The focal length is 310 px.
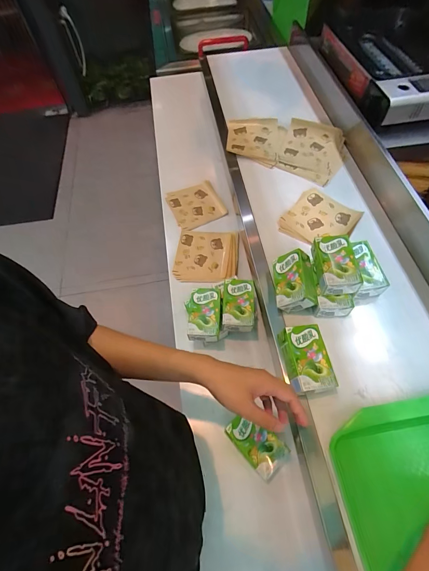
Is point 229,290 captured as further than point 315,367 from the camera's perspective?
Yes

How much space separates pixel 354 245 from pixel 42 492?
2.023ft

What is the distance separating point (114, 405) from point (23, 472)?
0.095m

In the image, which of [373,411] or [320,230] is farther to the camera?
[320,230]

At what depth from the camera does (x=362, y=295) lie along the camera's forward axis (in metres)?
0.603

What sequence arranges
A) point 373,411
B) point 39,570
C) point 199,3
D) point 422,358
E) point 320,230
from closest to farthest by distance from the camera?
point 39,570 < point 373,411 < point 422,358 < point 320,230 < point 199,3

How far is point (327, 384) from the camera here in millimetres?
494

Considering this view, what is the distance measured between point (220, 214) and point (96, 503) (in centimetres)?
74.0

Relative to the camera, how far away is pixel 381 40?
3.179ft

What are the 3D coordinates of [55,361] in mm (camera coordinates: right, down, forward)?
(-129, 62, 254)

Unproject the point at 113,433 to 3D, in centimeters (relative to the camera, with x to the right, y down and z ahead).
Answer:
(-8.8, 12.9, 27.4)

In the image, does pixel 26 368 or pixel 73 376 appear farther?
pixel 73 376

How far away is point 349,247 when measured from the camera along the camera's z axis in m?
0.573

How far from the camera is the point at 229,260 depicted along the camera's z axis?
798mm

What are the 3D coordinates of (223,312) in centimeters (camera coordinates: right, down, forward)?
(1.9, 5.6, 64.4)

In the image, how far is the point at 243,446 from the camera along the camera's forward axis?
0.564 meters

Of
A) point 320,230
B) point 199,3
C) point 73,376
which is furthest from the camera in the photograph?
point 199,3

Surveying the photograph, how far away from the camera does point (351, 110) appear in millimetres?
781

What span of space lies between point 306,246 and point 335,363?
0.259 metres

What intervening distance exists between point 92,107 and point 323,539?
2.827m

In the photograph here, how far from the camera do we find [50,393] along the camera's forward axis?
23.1 cm

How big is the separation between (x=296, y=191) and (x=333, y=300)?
1.059 ft

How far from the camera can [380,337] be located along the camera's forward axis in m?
0.584
